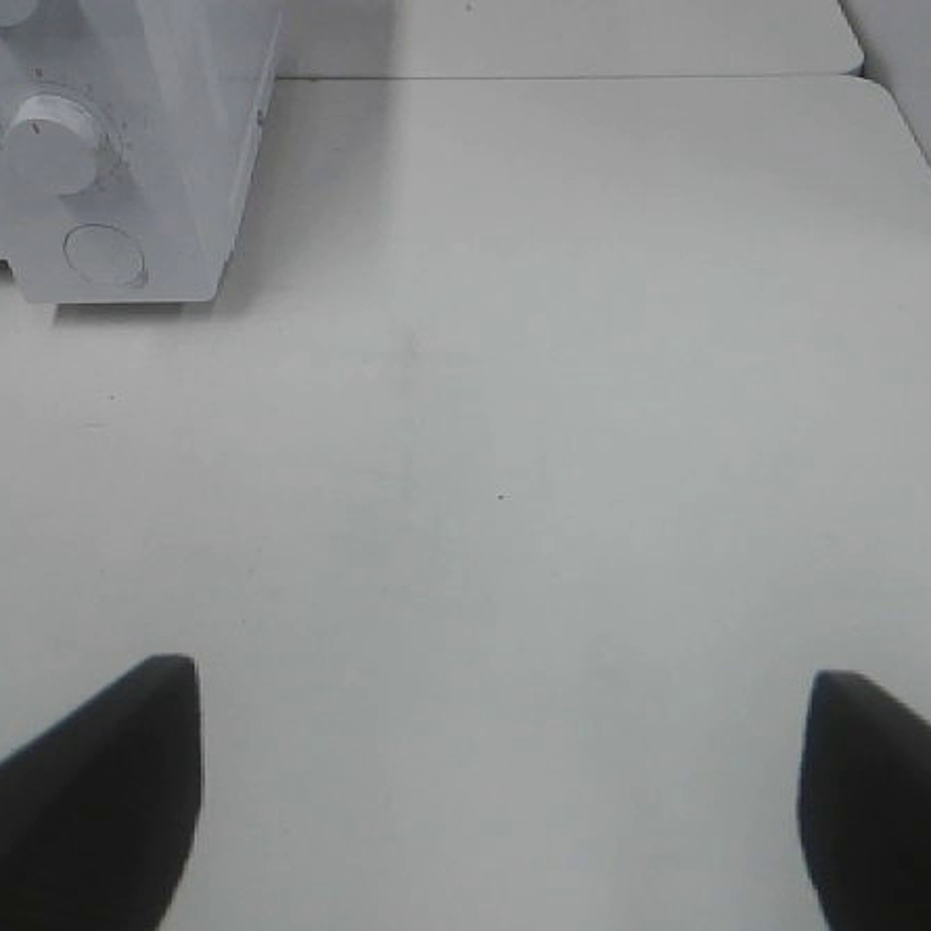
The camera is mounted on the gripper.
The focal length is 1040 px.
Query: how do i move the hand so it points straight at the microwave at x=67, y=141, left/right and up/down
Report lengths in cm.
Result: 17.1 left and 4.2 up
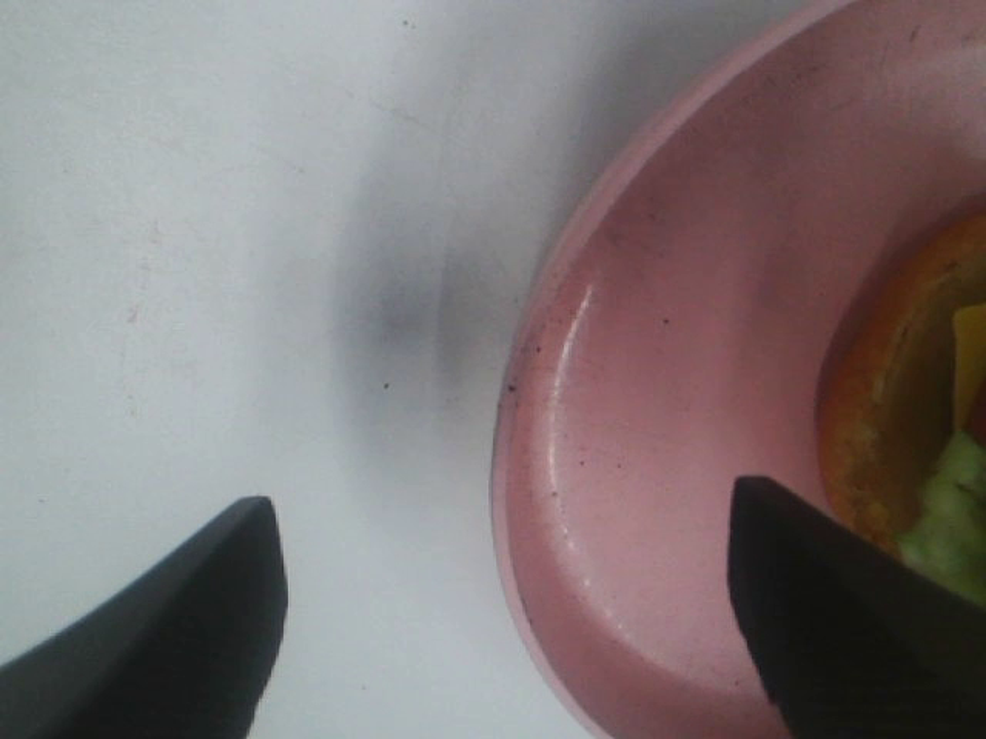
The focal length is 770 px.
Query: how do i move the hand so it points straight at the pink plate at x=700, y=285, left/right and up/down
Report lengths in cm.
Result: 4.3 right and 2.6 up
